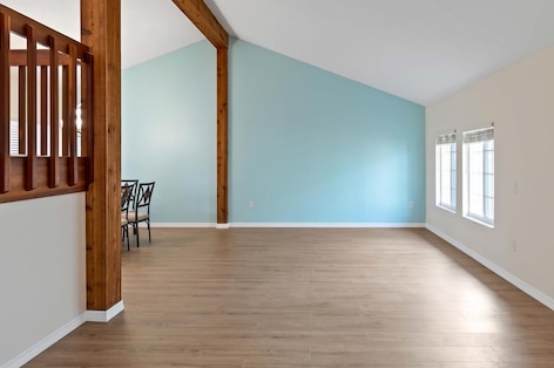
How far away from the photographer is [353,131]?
662 cm

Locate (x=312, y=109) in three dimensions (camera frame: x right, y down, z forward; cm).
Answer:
(68, -138, 667)

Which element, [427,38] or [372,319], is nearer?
[372,319]

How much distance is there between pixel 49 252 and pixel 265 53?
5191mm

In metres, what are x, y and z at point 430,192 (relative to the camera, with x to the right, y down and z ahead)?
(2.73, 0.15, 6.30)

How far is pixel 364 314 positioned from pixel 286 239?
2.93 m

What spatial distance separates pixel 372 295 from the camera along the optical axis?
326cm

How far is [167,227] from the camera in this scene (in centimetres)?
694

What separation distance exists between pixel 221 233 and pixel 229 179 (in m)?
1.07

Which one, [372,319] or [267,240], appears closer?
[372,319]

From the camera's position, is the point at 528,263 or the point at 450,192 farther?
the point at 450,192

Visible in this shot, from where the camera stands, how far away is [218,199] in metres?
6.76

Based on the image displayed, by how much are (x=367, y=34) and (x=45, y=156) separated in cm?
345

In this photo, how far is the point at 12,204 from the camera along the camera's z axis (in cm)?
226

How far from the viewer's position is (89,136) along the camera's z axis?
289 centimetres

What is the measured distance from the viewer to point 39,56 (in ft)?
10.0

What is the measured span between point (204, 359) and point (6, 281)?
3.94 feet

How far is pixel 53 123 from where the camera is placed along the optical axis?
8.00ft

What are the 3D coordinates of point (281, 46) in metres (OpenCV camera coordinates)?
(0.08, -2.36, 6.17)

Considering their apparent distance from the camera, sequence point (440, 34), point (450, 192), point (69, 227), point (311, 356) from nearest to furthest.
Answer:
point (311, 356), point (69, 227), point (440, 34), point (450, 192)

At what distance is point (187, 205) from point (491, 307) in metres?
5.35

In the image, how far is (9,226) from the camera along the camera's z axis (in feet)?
7.40

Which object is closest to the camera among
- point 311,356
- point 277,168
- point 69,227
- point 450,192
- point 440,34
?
point 311,356
